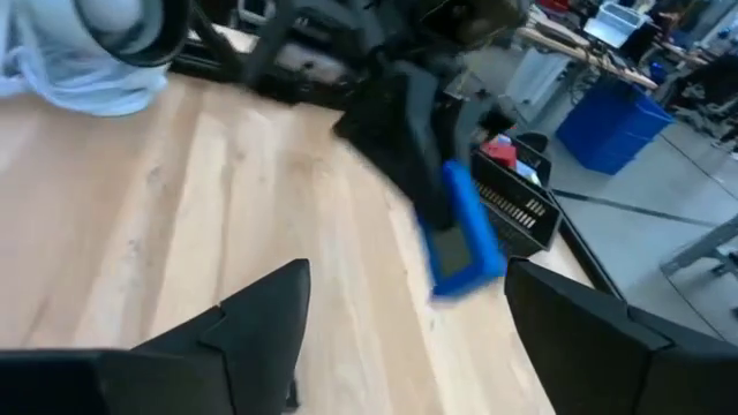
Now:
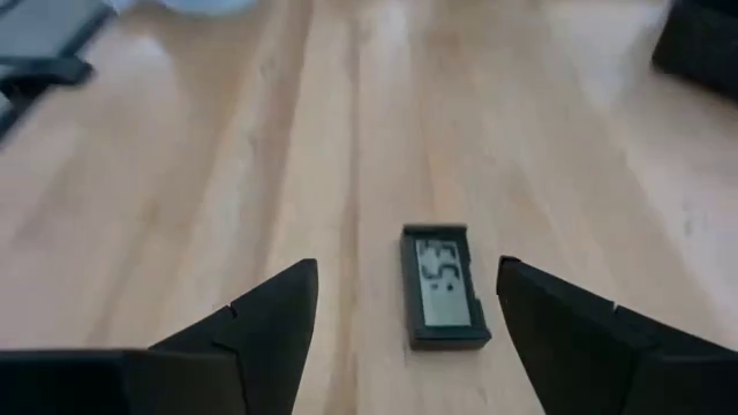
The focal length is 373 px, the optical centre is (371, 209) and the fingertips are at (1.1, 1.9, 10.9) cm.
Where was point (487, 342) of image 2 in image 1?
[297, 409]
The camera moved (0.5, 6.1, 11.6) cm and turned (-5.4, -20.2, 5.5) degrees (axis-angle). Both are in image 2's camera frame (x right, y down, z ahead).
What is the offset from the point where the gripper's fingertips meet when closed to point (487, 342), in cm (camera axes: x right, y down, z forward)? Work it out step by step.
Same point in image 1: (297, 409)
Lens distortion: small
Corrected for the turn = (297, 409) rotated by (5.4, 20.2, -5.5) degrees = (447, 366)
Disparity in x = 447 − 487 = -40 px
Pixels from centre = 447 − 371 = 76 px
Depth = (focal length × move right − pixels from centre × move ahead) / disparity = (373 × 0.5 − 76 × 11.6) / (-40) = (186.5 − 881.6) / (-40) = -695.1 / (-40) = 17.4 cm
Right of the camera = (x − centre x) × depth / focal length = (487 − 371) × 17.4 / 373 = 5.4 cm
Down from the camera = (y − centre y) × depth / focal length = (342 − 209) × 17.4 / 373 = 6.2 cm
From the fingertips = (right, down, depth) − fingertips = (5.4, 6.2, 17.4) − (1.1, 1.9, 10.9) = (4.3, 4.3, 6.5) cm
Between the fingers? no
